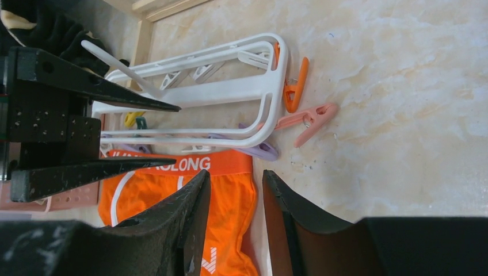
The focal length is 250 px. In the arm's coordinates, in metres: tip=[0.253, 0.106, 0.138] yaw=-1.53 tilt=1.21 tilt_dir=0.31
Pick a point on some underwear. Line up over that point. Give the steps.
Underwear: at (134, 190)
Where the gripper would land: (311, 185)
Error right in the picture ~ -0.258 m
Error up in the picture ~ 0.002 m
Picture right, in the arm's axes = (cos(yaw), sin(yaw)) = (cos(-1.53), sin(-1.53)) = (0.041, -0.999)
Picture up, in the arm's axes = (-sin(yaw), cos(yaw)) = (0.999, 0.041)
Move = error right * picture right + error up * picture up = -0.258 * (0.041, -0.999) + 0.002 * (0.999, 0.041) = (-0.009, 0.258) m
Goal = tip + move = (0.253, 0.106) + (-0.009, 0.258) = (0.244, 0.364) m
Distance to move = sqrt((-0.009)**2 + 0.258**2) = 0.258 m
Lined up to begin with (within 0.02 m)? 0.258 >= 0.02, so no
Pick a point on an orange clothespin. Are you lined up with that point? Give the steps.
Orange clothespin: at (293, 89)
Where the gripper would land: (311, 185)
Error right in the picture ~ -0.005 m
Error up in the picture ~ 0.098 m
Picture right, in the arm's axes = (cos(yaw), sin(yaw)) = (cos(-1.53), sin(-1.53)) = (0.041, -0.999)
Picture up, in the arm's axes = (-sin(yaw), cos(yaw)) = (0.999, 0.041)
Move = error right * picture right + error up * picture up = -0.005 * (0.041, -0.999) + 0.098 * (0.999, 0.041) = (0.098, 0.009) m
Goal = tip + move = (0.253, 0.106) + (0.098, 0.009) = (0.351, 0.115) m
Distance to move = sqrt(0.098**2 + 0.009**2) = 0.098 m
Lined up (within 0.02 m)? 0.098 >= 0.02, so no
